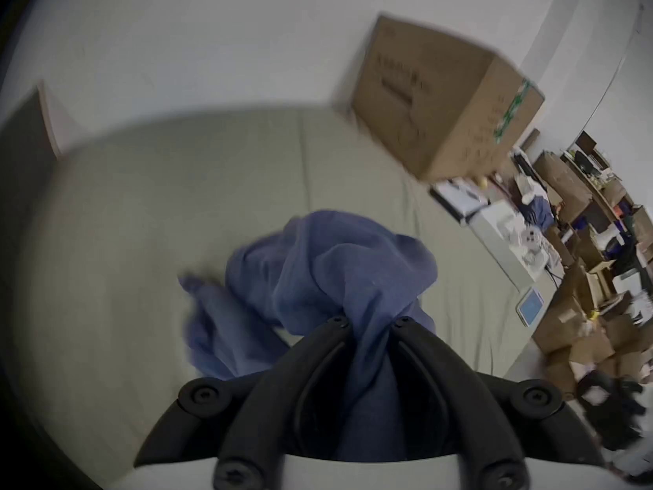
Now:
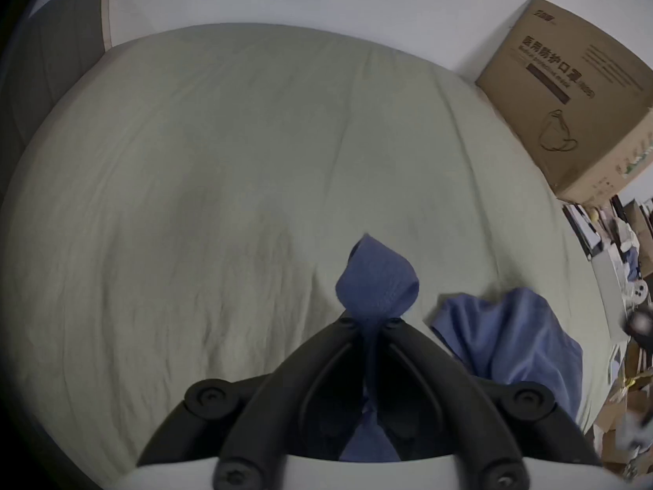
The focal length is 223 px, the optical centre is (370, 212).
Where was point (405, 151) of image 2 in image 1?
[255, 197]
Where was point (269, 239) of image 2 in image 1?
[185, 265]
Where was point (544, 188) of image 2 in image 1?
[400, 179]
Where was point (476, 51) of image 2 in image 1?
[342, 79]
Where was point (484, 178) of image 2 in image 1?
[321, 195]
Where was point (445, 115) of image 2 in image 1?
[297, 155]
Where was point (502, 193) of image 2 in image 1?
[337, 202]
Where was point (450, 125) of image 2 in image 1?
[299, 163]
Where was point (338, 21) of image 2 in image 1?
[222, 92]
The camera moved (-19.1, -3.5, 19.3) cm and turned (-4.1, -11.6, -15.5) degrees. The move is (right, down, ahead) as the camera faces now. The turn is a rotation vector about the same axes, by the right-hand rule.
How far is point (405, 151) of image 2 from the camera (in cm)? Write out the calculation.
Match in image 1: (255, 197)
Lens distortion: too large to triangulate
Depth ≈ 30.9 cm
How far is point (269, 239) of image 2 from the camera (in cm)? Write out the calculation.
Match in image 1: (185, 265)
Lens distortion: too large to triangulate
Depth ≈ 18.0 cm
